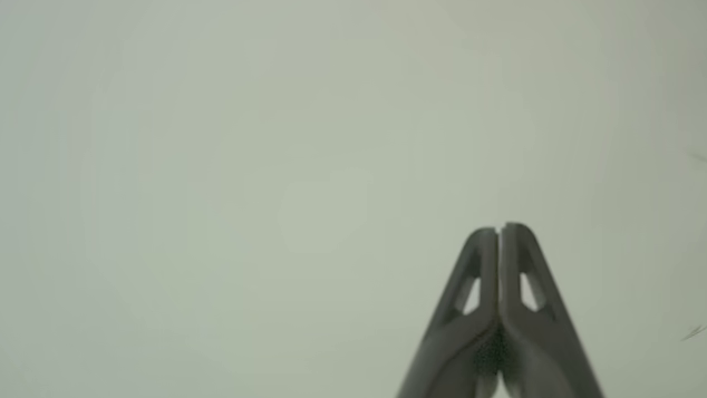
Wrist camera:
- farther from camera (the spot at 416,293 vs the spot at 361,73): The spot at 416,293.
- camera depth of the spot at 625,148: 55.4 cm.
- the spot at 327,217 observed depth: 62.7 cm.
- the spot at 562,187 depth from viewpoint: 58.3 cm.
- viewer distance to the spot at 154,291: 68.0 cm.
